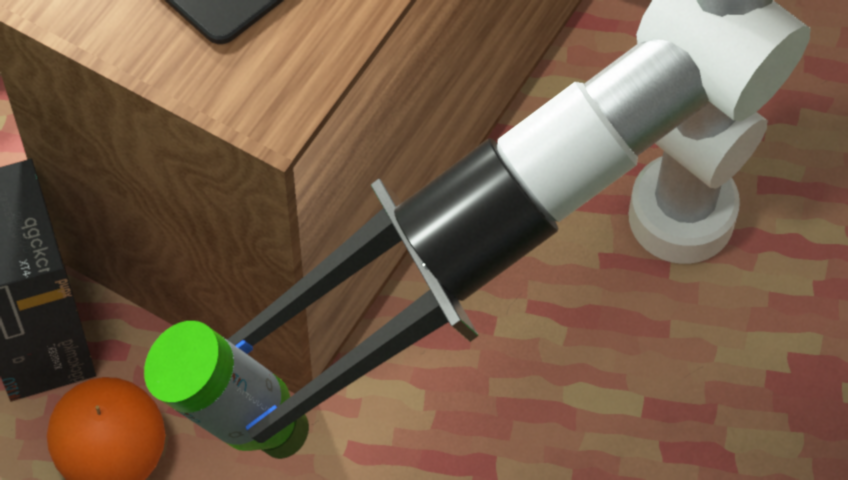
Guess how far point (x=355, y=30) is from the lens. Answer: 1.24 meters.
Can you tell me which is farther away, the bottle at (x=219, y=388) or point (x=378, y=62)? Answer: Point (x=378, y=62).
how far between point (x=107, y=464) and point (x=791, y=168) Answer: 0.55 meters.
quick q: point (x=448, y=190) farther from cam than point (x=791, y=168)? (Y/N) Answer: N.
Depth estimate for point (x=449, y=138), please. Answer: 1.56 meters.
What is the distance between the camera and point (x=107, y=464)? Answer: 1.37 meters.
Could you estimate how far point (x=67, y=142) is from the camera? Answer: 1.33 meters.
